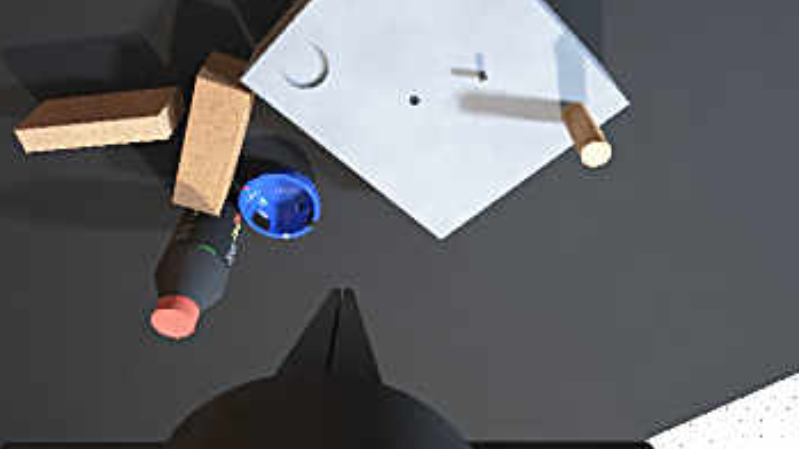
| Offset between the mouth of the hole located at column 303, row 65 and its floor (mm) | 3 |
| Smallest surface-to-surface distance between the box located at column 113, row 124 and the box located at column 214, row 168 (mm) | 11 |
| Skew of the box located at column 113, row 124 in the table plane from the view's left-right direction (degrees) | 5 |
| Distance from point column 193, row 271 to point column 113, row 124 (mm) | 120 |
